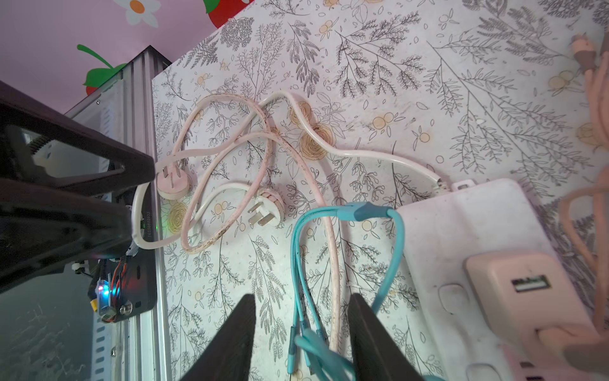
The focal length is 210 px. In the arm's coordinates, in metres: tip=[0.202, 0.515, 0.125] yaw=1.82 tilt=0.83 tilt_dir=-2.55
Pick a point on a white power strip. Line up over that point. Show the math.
White power strip: pixel (479, 220)
Going straight down, the gripper lands at: (336, 283)
Offset right in the picture ~ 0.099 m
Offset up in the picture ~ 0.041 m
Picture right, in the arm's axes = (cos(yaw), sin(yaw)) = (cos(1.82), sin(1.82)) = (-0.247, 0.969)
Picture up, in the arm's axes = (-sin(yaw), cos(yaw)) = (-0.969, -0.247)
Move = offset right * picture right + offset up * picture up = 0.099 * (-0.247, 0.969) + 0.041 * (-0.969, -0.247) = (-0.064, 0.086) m
Goal = tip + move = (0.202, 0.515) + (-0.064, 0.086) = (0.138, 0.601) m
Distance to move = sqrt((-0.064)**2 + 0.086**2) = 0.107 m
Lined up already (within 0.02 m)? 0.107 >= 0.02, so no
